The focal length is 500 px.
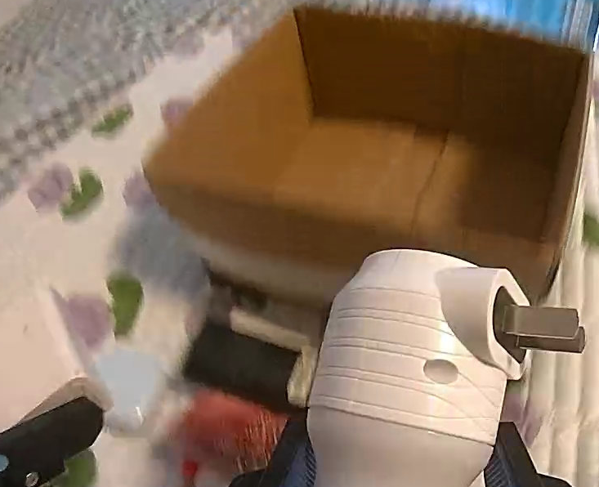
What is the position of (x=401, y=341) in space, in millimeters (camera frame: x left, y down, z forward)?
(-19, 18, 90)

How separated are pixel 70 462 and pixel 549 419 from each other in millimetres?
276

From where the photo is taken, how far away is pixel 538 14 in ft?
6.172

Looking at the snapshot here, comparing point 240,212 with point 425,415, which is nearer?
point 425,415

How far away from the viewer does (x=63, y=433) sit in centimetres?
13.8

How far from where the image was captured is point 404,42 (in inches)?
13.28

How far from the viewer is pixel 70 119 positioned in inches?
16.12

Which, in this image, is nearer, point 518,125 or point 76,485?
point 76,485

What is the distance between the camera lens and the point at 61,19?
771 millimetres

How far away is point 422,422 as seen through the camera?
8.5 cm

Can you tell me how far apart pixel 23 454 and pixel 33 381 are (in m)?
0.030

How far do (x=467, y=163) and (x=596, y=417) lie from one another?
0.215 metres

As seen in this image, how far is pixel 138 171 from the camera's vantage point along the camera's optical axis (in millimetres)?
408

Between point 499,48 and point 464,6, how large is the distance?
1.408m

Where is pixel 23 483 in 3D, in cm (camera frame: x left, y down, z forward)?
(8.3, 6.4, 11.7)

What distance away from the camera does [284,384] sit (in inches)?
10.33

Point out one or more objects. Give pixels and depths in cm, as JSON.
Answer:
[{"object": "charger", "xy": [23, 359], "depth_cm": 15.3}, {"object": "red patterned case", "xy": [231, 432], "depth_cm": 24.6}, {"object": "pale blue earbud case", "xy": [129, 391], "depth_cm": 28.2}, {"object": "black box", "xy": [239, 363], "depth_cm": 27.1}]

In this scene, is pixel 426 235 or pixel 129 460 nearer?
pixel 426 235
